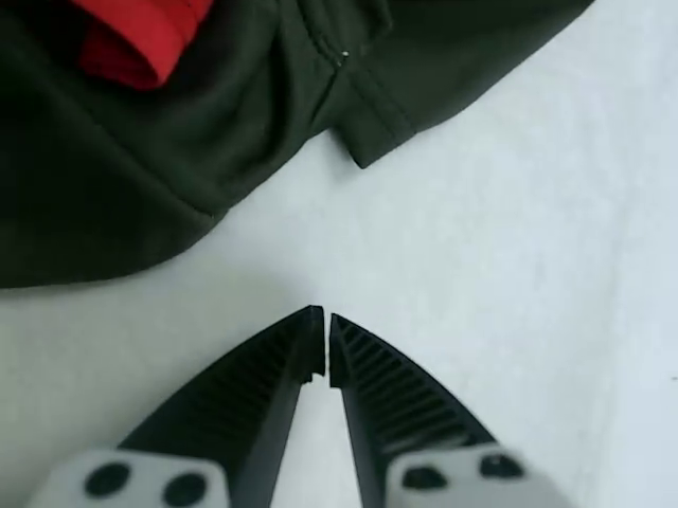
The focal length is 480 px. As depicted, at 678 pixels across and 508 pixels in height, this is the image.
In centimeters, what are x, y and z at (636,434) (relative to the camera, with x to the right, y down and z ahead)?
(8.8, 5.5, 14.6)

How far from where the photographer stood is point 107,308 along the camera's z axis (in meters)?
0.134

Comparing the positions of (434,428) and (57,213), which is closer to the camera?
(434,428)

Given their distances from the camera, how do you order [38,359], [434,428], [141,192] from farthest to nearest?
[38,359] → [141,192] → [434,428]

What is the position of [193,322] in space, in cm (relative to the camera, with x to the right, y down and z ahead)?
(-4.4, 1.9, 13.6)

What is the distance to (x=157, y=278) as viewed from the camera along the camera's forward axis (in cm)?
13.6

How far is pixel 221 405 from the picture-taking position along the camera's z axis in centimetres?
9.3

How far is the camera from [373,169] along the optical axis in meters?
0.145

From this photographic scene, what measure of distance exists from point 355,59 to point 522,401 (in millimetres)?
111

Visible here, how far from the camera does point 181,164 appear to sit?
0.111 m

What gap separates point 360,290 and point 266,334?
0.112 feet

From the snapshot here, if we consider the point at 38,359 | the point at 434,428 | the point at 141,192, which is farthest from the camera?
the point at 38,359

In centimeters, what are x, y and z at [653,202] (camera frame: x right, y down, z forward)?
(9.7, -1.7, 15.3)

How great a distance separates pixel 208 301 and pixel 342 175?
5.4cm

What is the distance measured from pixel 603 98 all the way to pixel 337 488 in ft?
0.477

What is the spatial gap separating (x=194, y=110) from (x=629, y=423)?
0.152 m

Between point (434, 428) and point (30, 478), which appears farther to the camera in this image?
point (30, 478)

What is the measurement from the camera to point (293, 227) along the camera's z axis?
0.462 ft

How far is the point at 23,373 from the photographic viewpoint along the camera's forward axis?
0.426 feet

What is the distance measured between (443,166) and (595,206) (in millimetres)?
50

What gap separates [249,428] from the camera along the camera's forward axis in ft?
0.285

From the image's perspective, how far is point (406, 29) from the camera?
0.439ft

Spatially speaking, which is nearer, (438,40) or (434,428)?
(434,428)
